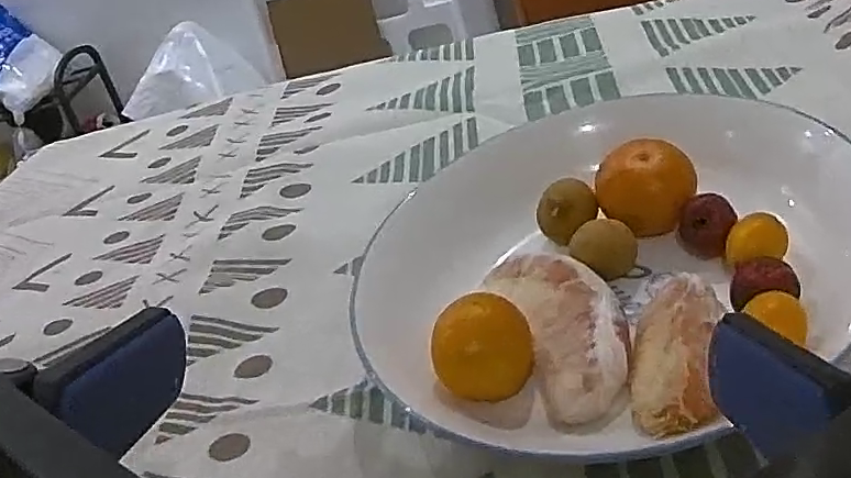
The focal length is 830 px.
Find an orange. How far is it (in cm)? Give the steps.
Position in the image: (648, 180)
Edge pixels: (603, 161), (684, 206)
Apparent span = sqrt((684 - 603)^2 + (206 - 161)^2) = 93 px
Actual span: about 3.9 cm
Depth = focal length * actual span / apparent span = 830 * 3.9 / 93 = 34.8 cm
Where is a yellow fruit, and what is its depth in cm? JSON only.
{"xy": [758, 235], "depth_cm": 29.6}
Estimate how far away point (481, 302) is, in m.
0.286
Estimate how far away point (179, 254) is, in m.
0.441
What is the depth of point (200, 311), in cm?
39.2
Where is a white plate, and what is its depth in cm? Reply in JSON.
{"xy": [763, 155], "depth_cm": 33.6}
